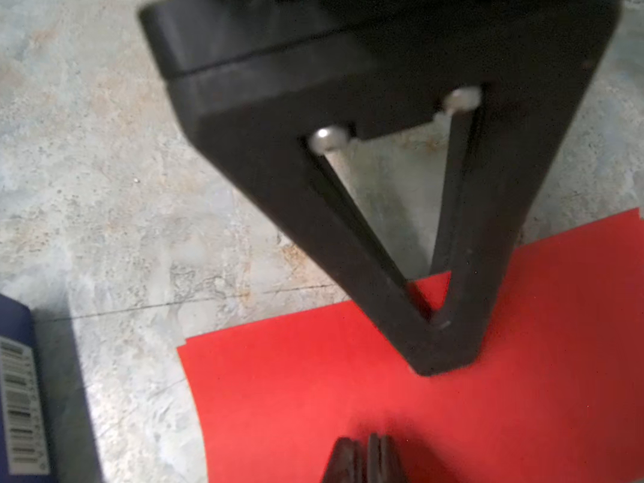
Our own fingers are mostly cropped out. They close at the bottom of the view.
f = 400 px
**What is the lateral distance, with direction, from the gripper tips to the barcode? Reply in plain English.**
The side offset from the fingertips to the barcode works out to 7.8 centimeters left.

**Could you work out the full three-part move from my fingertips to the red paper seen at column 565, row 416? Reply in plain English.**
Relative to the gripper's fingertips, the red paper is positioned 5.1 centimeters right, 0.6 centimeters up and 0.9 centimeters forward.

**For alignment with the barcode, how much vertical motion in the tool frame does the gripper need? Reply in plain English.**
Looking through the wrist camera, the vertical separation between the gripper's forward line and the barcode is 0.7 centimeters up.

